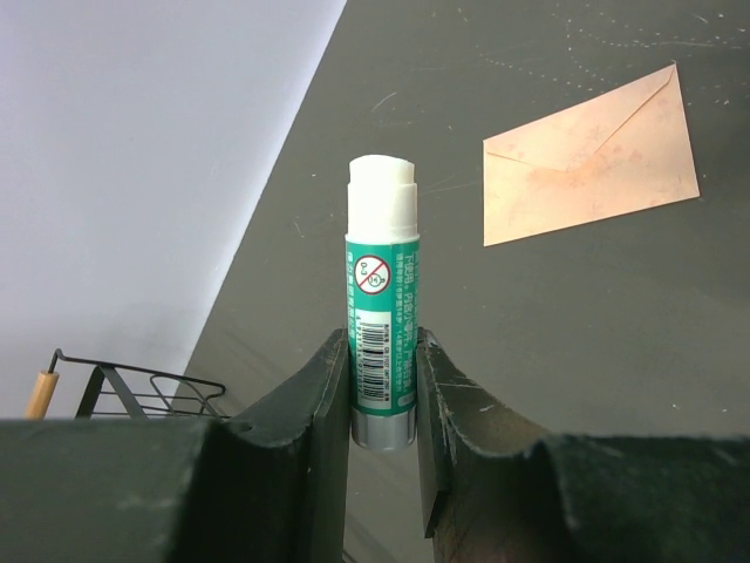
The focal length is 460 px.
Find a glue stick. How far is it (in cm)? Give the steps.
Position in the image: (381, 237)
Endpoints: (382, 156), (382, 450)
Apparent size = 450 - 156 = 294 px
Physical size ≈ 7.7 cm
Distance from the camera = focal length × physical size / apparent size = 460 × 7.7 / 294 = 12.0 cm
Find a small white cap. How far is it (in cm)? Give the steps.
Position in the image: (381, 181)
Endpoints: (382, 156), (382, 243)
Apparent size = 243 - 156 = 87 px
Physical size ≈ 2.1 cm
Distance from the camera = focal length × physical size / apparent size = 460 × 2.1 / 87 = 11.1 cm
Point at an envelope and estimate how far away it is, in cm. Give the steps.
Position in the image: (607, 157)
Endpoints: (484, 178), (687, 130)
Apparent size = √((687 - 484)² + (178 - 130)²) = 209 px
Physical size ≈ 16.0 cm
Distance from the camera = focal length × physical size / apparent size = 460 × 16.0 / 209 = 35.2 cm
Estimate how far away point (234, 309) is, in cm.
65.6
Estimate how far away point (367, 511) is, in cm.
39.8
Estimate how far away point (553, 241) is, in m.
0.363
